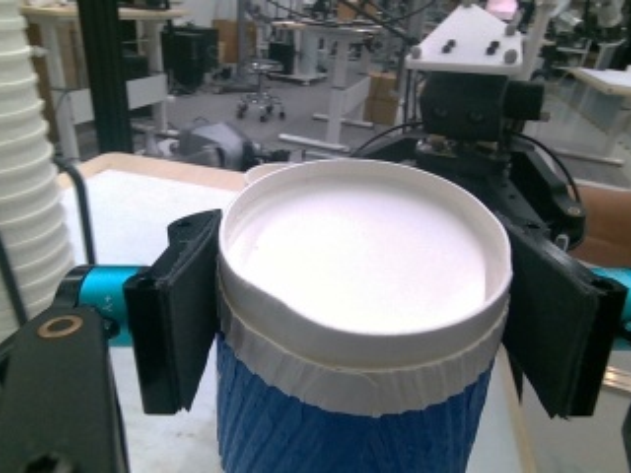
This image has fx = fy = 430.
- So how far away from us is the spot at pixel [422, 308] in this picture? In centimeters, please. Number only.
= 7.9
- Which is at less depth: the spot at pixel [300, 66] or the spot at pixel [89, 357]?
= spot at pixel [89, 357]
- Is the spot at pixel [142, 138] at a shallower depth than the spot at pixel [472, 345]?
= no
